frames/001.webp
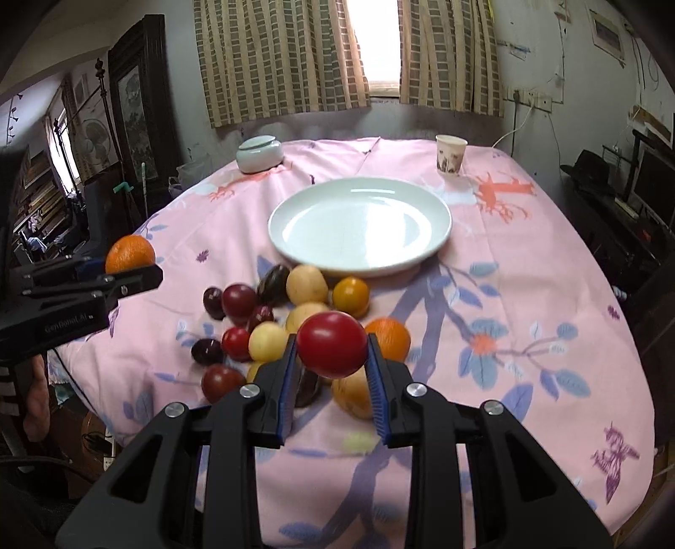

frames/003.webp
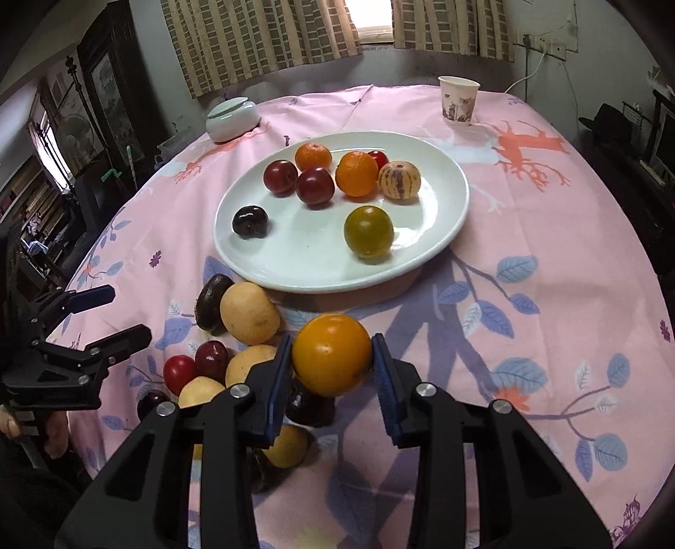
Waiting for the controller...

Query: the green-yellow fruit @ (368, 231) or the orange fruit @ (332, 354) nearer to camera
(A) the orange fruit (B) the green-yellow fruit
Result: A
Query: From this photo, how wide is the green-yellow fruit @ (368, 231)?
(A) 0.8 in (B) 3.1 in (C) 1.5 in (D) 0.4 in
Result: C
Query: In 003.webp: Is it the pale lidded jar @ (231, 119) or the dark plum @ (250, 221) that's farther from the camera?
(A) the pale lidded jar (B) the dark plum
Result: A
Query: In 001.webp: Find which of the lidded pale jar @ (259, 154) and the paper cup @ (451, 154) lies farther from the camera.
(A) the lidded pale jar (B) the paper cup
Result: A
